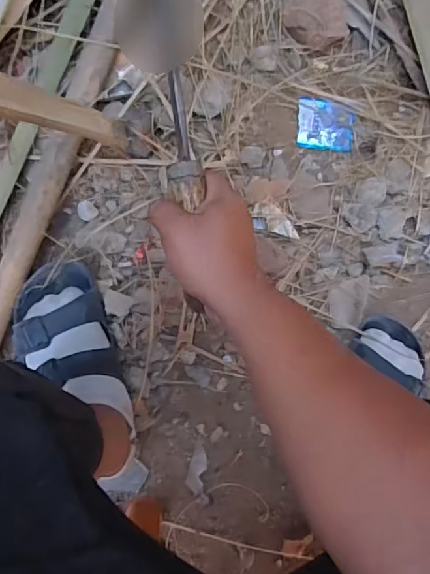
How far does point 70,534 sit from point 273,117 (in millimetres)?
551

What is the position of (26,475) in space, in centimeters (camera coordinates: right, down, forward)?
(-10.2, 10.3, 27.0)

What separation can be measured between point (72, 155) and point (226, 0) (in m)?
0.267

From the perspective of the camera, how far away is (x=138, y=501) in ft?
2.207

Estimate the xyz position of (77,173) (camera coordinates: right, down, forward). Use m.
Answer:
(-0.170, -0.137, 0.637)

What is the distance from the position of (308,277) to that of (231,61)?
28.7cm

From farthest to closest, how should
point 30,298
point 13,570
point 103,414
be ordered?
point 30,298 > point 103,414 > point 13,570

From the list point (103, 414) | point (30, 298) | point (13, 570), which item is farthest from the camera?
point (30, 298)

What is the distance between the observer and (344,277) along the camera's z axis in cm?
66.5

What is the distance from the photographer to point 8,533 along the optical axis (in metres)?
0.257

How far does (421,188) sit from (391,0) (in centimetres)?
22.6

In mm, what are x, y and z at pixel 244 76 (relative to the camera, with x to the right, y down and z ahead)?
(37, -261, 659)

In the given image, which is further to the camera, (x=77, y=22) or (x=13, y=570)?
(x=77, y=22)

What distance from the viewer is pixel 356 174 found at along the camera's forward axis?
2.187ft

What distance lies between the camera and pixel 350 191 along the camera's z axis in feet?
2.186

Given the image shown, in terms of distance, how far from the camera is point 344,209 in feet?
2.165

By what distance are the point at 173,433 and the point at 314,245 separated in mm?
312

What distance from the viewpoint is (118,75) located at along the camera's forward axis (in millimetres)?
628

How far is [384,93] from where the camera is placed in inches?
26.36

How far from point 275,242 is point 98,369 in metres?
0.275

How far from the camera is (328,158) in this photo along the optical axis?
0.671m

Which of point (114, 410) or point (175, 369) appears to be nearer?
point (114, 410)

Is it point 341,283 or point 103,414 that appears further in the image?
point 341,283
